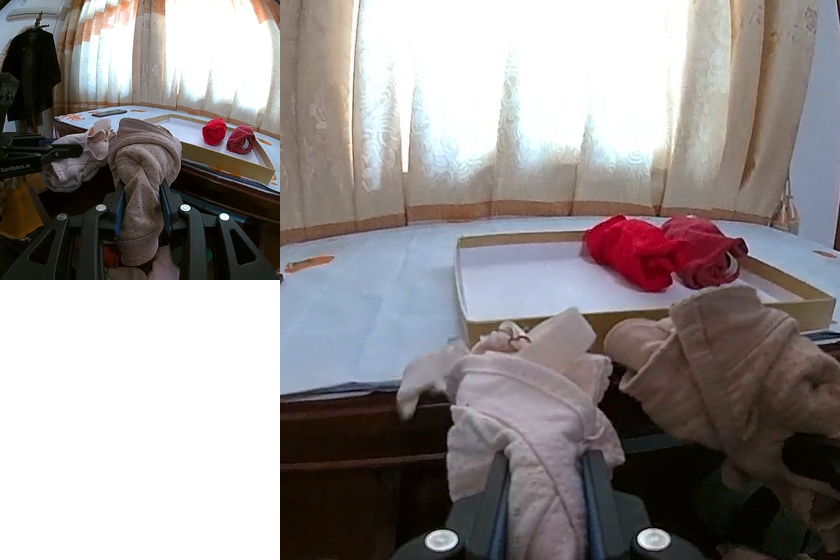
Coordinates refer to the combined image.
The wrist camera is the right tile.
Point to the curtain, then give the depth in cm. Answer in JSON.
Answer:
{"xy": [310, 108], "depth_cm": 56.6}

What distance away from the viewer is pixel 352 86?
1.904 ft

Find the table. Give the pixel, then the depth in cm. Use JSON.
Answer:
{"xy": [350, 333], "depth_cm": 26.9}

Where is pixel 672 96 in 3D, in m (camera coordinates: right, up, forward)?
(0.223, 0.378, 0.735)

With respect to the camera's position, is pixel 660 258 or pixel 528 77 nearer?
pixel 660 258

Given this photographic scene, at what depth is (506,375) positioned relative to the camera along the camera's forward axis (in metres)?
0.13

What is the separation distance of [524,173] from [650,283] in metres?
0.45

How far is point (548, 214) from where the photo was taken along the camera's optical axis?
0.77 metres

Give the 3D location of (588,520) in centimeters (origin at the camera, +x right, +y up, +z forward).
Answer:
(0.7, -5.3, 7.8)

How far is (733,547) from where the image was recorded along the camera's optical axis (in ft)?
0.74

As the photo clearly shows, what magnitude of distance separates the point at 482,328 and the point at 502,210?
556 mm

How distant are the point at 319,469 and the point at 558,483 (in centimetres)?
19.6

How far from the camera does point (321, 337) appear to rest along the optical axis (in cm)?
26.4

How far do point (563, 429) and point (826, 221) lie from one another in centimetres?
117.5

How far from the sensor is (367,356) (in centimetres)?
23.4

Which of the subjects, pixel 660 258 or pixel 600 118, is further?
pixel 600 118

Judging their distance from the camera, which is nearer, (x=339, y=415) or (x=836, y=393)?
(x=836, y=393)

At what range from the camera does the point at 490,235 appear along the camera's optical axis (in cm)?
45.4

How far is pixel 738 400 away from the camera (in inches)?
5.05
